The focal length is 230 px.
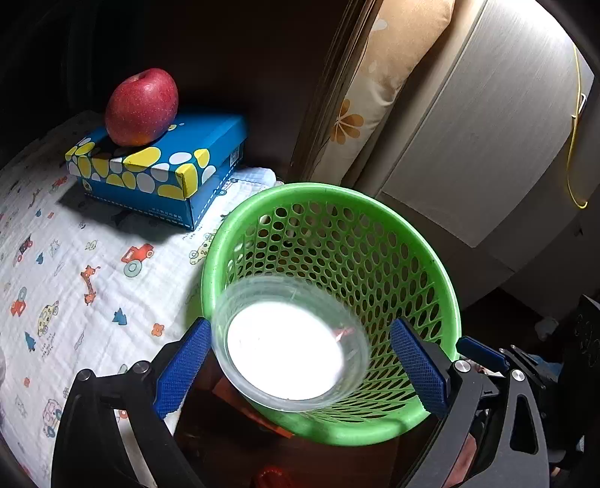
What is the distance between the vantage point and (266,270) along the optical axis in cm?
32.5

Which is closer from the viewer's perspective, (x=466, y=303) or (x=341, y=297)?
(x=341, y=297)

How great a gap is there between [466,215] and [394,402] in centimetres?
55.4

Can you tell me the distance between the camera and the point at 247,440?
0.539m

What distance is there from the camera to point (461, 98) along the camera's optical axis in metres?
0.308

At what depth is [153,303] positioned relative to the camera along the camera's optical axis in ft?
0.602

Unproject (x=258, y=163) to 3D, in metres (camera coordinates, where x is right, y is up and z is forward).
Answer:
(-0.062, 0.140, 0.329)

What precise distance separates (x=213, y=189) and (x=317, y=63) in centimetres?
20.1

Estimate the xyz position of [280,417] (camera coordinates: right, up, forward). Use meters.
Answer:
(-0.012, -0.100, 0.117)

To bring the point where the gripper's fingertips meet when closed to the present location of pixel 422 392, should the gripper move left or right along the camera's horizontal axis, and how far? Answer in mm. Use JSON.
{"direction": "right", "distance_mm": 49}

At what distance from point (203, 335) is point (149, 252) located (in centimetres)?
16.4

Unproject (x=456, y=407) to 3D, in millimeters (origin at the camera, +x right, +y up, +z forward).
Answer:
(49, -47, 47)

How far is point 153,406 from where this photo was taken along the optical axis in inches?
2.00

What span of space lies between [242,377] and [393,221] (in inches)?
10.10

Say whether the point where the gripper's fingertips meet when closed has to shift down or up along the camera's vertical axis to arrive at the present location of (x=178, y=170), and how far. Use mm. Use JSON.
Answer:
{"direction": "up", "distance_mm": 109}

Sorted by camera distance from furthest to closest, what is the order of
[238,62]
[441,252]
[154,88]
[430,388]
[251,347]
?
[441,252] → [238,62] → [154,88] → [251,347] → [430,388]

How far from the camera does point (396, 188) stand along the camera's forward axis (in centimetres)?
53.6

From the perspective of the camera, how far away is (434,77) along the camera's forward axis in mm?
337

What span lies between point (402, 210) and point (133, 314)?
623 millimetres

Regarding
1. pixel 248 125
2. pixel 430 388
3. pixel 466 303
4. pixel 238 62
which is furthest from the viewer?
pixel 466 303

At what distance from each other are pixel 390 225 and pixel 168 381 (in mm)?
289

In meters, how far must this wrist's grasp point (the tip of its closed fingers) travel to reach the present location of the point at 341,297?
0.275

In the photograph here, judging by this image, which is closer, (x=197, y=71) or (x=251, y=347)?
(x=251, y=347)

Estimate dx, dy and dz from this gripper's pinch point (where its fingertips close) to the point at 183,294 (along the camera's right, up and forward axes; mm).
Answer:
(-110, -2, 67)

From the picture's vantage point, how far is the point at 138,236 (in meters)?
0.219

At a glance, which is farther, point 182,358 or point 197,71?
point 197,71

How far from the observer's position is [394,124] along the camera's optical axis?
0.553 meters
